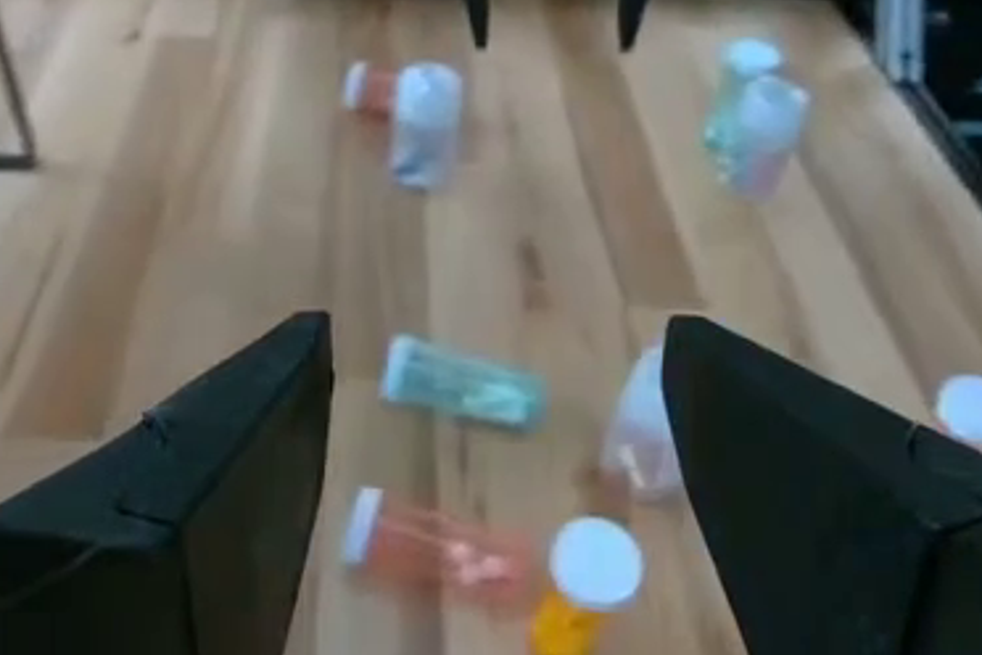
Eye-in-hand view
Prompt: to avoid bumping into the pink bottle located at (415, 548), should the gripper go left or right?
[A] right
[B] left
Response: A

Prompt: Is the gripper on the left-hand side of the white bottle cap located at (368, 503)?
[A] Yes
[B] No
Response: B

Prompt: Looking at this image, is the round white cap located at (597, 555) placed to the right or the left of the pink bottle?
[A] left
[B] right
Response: B

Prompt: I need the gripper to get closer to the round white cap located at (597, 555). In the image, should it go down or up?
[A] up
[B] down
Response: B

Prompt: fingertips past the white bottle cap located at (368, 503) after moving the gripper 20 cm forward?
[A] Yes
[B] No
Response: A

